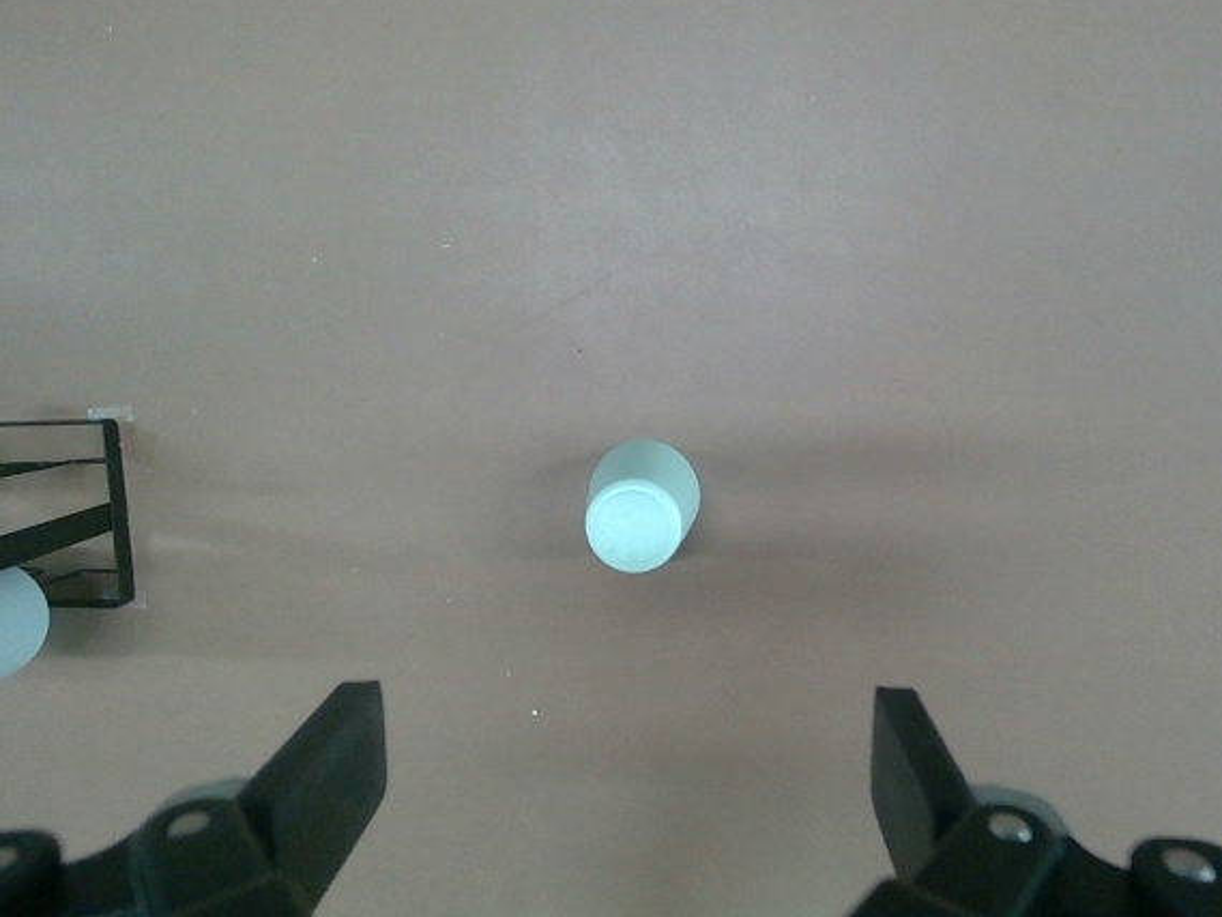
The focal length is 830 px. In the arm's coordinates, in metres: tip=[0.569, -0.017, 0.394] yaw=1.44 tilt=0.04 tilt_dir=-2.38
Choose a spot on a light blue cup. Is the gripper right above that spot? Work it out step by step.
Light blue cup: pixel (647, 492)
Spot straight below the gripper: (689, 440)
Gap right in the picture ≈ -0.023 m
Gap up in the picture ≈ -0.018 m
Picture right, in the arm's axes = (cos(yaw), sin(yaw)) = (cos(1.44), sin(1.44)) = (0.130, 0.991)
Picture up, in the arm's axes = (-sin(yaw), cos(yaw)) = (-0.991, 0.130)
Move = gap right × picture right + gap up × picture up = -0.023 × (0.130, 0.991) + (-0.018) × (-0.991, 0.130) = (0.015, -0.025) m
Target = tip + move = (0.569, -0.017) + (0.015, -0.025) = (0.584, -0.042) m
Distance to move = √(0.015² + (-0.025)²) = 0.029 m
Lined up (within 0.02 m)? 0.029 ≥ 0.02, so no
